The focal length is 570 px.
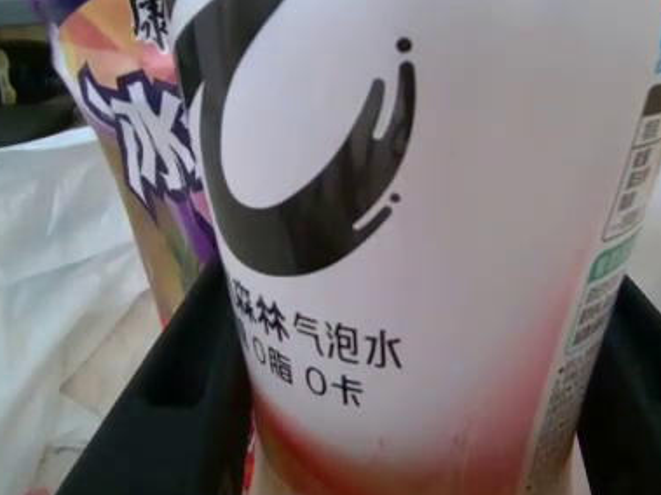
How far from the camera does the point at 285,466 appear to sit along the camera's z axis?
88mm

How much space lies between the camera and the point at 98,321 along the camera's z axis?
23.4cm

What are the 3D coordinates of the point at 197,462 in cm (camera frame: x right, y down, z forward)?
(-1.6, 2.7, 7.1)

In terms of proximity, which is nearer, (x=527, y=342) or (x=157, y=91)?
(x=527, y=342)

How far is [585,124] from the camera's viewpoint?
0.174ft

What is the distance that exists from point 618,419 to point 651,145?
0.142 ft

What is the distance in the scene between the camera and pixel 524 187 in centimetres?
5.5

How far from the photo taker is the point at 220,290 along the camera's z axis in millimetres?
103

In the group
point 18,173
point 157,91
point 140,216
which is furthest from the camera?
point 18,173

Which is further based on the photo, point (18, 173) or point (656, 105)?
point (18, 173)

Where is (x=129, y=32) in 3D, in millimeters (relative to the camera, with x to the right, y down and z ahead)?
(-34, -36, 99)

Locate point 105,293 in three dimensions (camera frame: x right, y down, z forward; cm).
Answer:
(-9.1, 1.9, 23.8)

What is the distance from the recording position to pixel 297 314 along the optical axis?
6.9 cm

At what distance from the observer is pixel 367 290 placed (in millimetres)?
63

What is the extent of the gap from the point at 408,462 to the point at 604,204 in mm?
41

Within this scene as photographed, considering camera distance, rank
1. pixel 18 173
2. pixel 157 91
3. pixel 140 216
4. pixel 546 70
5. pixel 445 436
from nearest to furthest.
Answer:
pixel 546 70 < pixel 445 436 < pixel 157 91 < pixel 140 216 < pixel 18 173

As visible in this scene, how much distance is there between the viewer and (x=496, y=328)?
0.06m

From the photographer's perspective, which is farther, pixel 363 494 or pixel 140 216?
pixel 140 216

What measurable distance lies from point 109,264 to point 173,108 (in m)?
0.15

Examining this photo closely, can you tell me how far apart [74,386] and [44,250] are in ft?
0.17

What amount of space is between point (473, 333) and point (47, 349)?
0.652 feet

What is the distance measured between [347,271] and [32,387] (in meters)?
0.19

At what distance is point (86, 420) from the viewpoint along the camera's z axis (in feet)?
0.67
